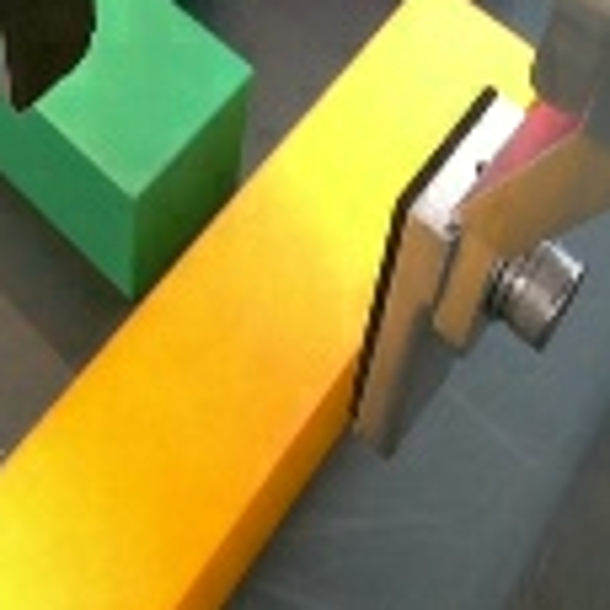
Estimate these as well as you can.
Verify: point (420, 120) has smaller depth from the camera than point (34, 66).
no
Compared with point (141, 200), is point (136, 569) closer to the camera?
yes
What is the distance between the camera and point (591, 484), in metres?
0.198
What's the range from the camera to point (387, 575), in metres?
0.191
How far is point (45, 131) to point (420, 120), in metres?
0.089
